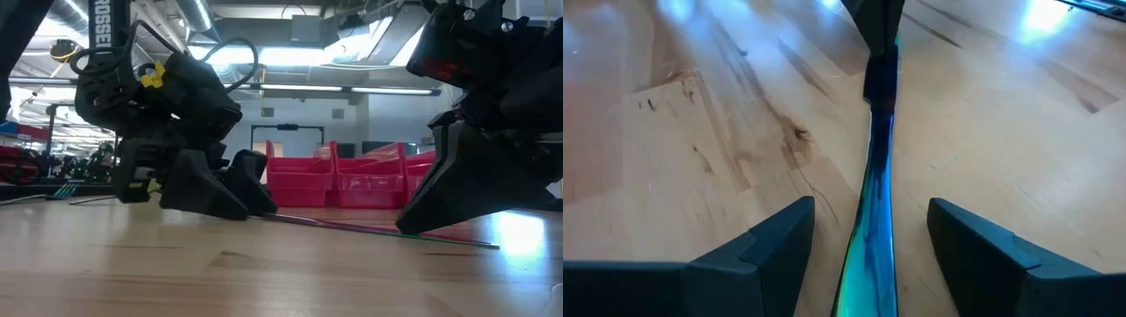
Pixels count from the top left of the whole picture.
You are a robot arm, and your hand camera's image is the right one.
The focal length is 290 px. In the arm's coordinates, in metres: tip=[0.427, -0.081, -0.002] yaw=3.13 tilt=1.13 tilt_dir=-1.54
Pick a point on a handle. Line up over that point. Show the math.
Handle: at (873, 211)
Going straight down, the gripper lands at: (874, 216)
Offset right in the picture: about 0.000 m
Offset up in the picture: about 0.002 m
Picture right, in the arm's axes = (cos(yaw), sin(yaw)) = (cos(3.13), sin(3.13)) = (-1.000, 0.012)
Picture up, in the arm's axes = (-sin(yaw), cos(yaw)) = (-0.012, -1.000)
Move = offset right * picture right + offset up * picture up = 0.000 * (-1.000, 0.012) + 0.002 * (-0.012, -1.000) = (0.000, -0.002) m
Target = tip + move = (0.427, -0.081) + (0.000, -0.002) = (0.427, -0.083) m
Length of the move = sqrt(0.000^2 + (-0.002)^2) = 0.002 m
Lined up before the move (within 0.02 m)? 0.002 < 0.02, so yes
